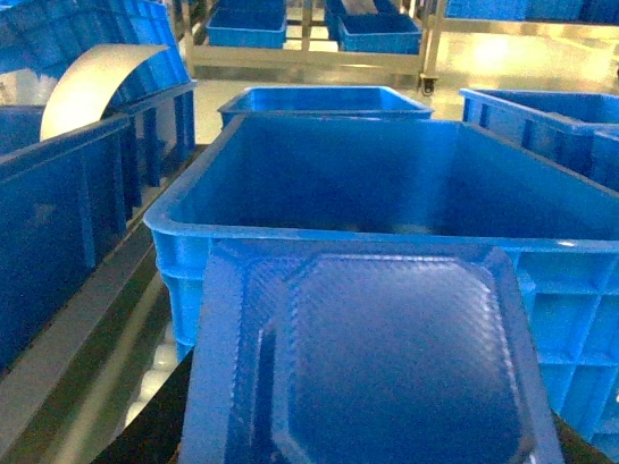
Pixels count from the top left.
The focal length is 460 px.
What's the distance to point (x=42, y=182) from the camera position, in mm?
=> 403 millimetres
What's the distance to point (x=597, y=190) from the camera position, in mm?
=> 346 millimetres
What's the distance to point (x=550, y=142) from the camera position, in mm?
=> 684 millimetres
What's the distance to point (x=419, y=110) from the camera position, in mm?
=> 720 millimetres
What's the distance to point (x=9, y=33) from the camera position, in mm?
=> 591 millimetres
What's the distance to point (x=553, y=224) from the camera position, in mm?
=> 400 millimetres
